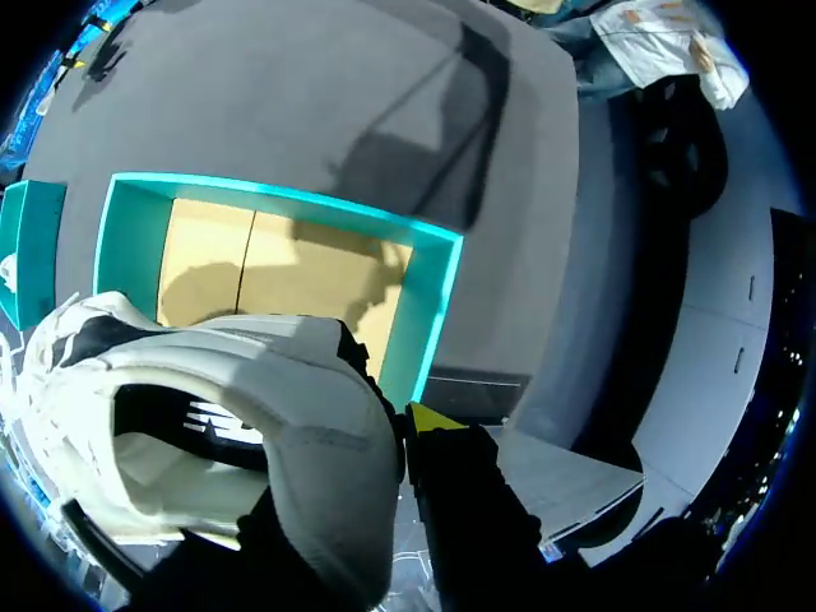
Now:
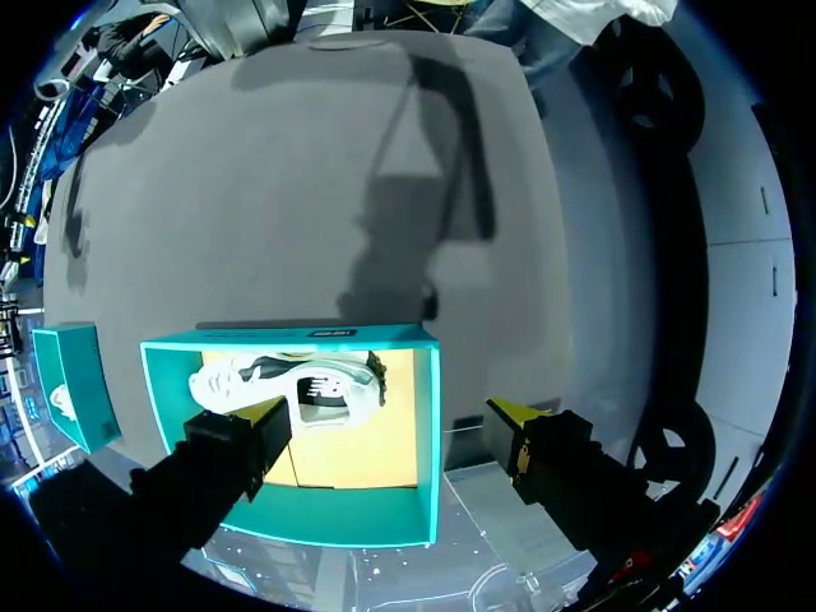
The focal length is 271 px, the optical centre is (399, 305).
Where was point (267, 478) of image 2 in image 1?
hidden
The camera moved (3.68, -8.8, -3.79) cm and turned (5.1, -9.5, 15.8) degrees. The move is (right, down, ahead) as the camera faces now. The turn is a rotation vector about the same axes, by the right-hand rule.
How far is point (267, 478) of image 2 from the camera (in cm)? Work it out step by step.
In image 1: hidden, so can't triangulate
Estimated depth: about 37.3 cm
